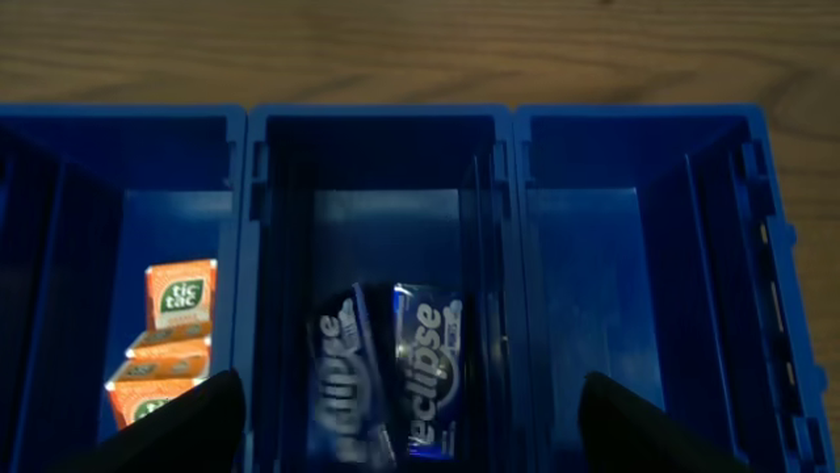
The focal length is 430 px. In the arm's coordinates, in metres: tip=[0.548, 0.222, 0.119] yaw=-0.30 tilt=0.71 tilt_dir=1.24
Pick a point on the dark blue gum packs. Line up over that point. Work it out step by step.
Dark blue gum packs: pixel (427, 347)
Where the gripper would land: (412, 353)
Gap right in the image ≈ 0.006 m
Gap up in the image ≈ 0.003 m
Image right, in the arm's axes = (cos(yaw), sin(yaw)) = (cos(-0.30), sin(-0.30)) = (0.955, -0.296)
Image up, in the arm's axes = (-sin(yaw), cos(yaw)) = (0.296, 0.955)
Move = gap right * image right + gap up * image up = 0.006 * (0.955, -0.296) + 0.003 * (0.296, 0.955) = (0.007, 0.001) m
New position = tip + move = (0.548, 0.222) + (0.007, 0.001) = (0.555, 0.223) m
Length of the move = sqrt(0.007^2 + 0.001^2) = 0.007 m
Lined up before the move (within 0.02 m)? 0.007 < 0.02, so yes
